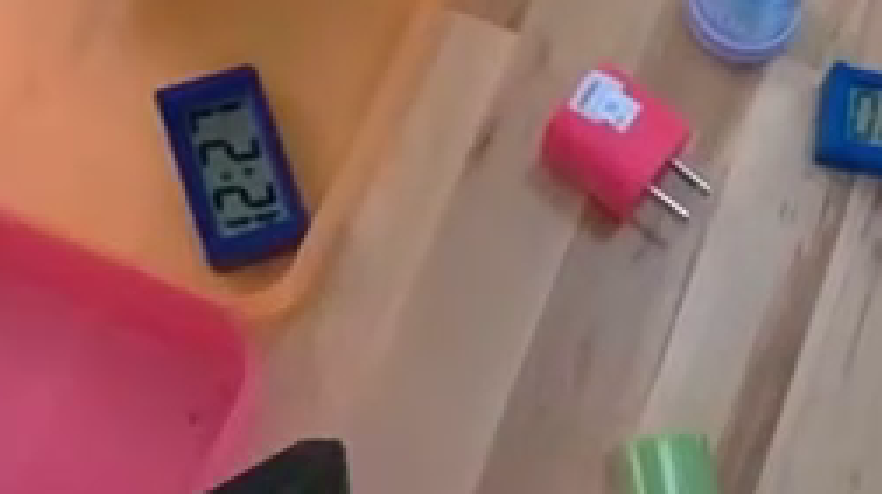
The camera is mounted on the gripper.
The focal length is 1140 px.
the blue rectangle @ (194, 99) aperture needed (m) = 0.03
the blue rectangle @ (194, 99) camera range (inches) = 15
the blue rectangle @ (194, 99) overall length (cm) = 6
